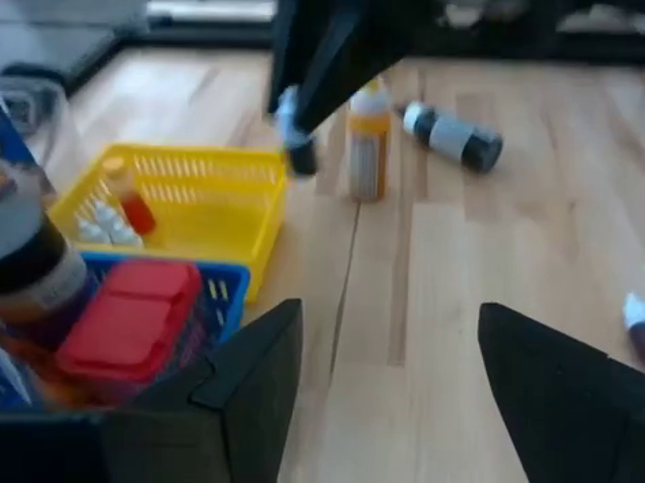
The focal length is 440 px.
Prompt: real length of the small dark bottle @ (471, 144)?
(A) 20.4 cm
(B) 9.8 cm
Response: B

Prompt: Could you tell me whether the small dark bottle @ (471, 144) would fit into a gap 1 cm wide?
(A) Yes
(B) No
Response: B

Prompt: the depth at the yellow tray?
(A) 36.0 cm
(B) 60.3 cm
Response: A

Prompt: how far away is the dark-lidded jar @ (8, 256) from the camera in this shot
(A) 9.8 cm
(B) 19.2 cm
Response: B

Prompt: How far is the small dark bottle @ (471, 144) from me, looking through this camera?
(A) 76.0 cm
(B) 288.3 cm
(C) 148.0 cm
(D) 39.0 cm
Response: D

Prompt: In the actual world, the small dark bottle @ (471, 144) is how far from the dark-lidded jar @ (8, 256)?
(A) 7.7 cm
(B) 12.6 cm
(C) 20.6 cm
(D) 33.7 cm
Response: D

